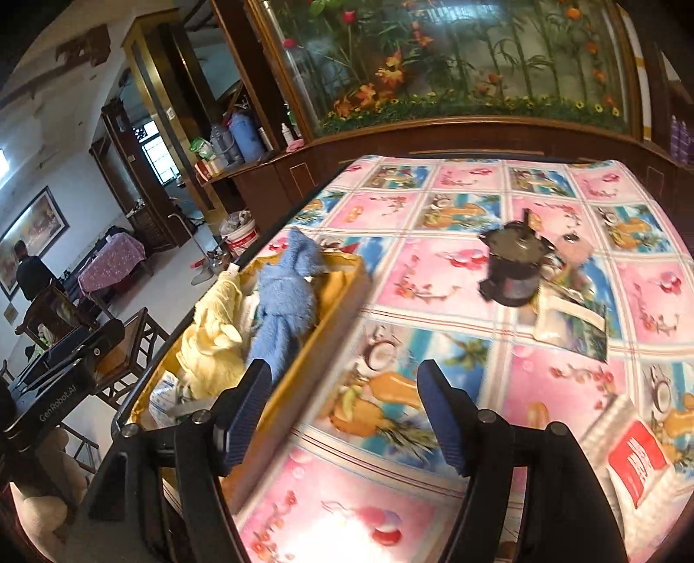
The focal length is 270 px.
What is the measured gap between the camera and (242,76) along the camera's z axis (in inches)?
43.24

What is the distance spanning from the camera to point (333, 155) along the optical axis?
1.333 meters

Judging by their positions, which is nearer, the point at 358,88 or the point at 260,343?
the point at 260,343

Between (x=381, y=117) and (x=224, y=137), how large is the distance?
1022 mm

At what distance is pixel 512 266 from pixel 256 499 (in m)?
0.289

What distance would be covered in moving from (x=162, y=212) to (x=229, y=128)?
226.1 cm

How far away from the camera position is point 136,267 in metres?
2.953

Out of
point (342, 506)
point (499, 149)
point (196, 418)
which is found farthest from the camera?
point (499, 149)

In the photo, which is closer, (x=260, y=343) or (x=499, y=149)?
(x=260, y=343)

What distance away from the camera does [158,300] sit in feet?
7.376

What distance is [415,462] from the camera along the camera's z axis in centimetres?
15.9

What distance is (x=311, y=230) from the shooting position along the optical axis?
449 mm

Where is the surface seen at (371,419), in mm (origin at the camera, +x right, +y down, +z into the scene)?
(22, 100, 196)

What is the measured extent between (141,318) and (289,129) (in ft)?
4.313

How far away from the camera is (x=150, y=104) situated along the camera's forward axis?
134.1 centimetres

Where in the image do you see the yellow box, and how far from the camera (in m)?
(347, 295), 0.255 m

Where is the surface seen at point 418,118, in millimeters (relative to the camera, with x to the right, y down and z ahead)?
(352, -831, 1031)

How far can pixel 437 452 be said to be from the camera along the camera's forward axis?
0.160 metres
